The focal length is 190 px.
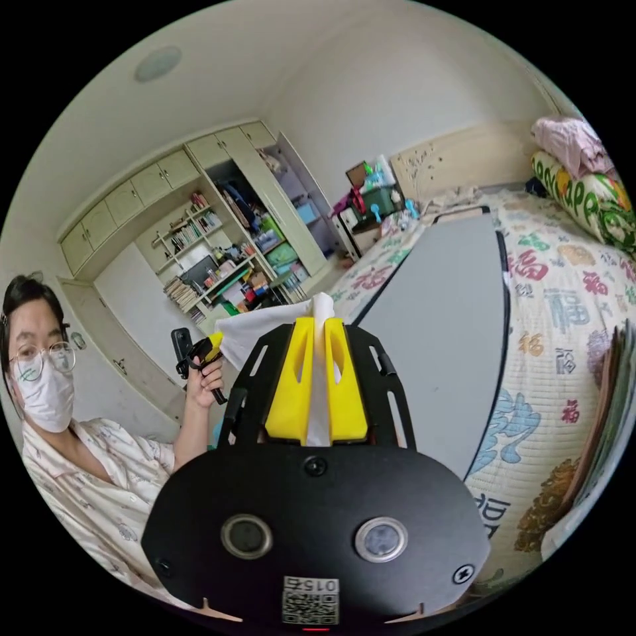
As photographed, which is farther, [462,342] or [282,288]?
[282,288]

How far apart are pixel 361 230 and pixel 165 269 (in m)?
2.963

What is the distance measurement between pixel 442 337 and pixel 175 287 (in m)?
2.813

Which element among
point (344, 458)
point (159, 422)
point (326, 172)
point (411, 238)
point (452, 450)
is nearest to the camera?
point (344, 458)

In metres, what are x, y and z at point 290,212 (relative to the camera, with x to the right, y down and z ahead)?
(-0.392, -1.747, 2.696)

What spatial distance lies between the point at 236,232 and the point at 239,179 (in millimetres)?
897

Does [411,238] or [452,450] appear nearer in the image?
[452,450]

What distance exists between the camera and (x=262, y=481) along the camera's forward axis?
4.0 centimetres

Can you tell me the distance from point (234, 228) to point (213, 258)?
58.0 centimetres

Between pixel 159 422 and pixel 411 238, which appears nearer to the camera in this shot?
pixel 411 238

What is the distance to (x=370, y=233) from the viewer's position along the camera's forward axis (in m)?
2.047

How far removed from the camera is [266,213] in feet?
8.421

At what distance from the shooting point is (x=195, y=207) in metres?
2.321

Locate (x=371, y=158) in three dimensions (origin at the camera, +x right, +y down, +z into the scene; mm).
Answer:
(728, -2092, 1780)

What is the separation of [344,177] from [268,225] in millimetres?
1353

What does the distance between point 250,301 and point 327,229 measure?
74.81 inches

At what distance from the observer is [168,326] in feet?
8.283

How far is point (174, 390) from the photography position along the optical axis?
97.35 inches

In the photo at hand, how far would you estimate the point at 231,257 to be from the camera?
102.11 inches

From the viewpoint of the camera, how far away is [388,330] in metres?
0.605

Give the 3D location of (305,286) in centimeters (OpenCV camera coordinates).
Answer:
(-15.9, -57.6, 298.7)

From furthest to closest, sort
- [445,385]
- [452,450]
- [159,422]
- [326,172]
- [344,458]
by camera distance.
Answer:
[326,172] → [159,422] → [445,385] → [452,450] → [344,458]

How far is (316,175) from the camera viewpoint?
8.124 ft
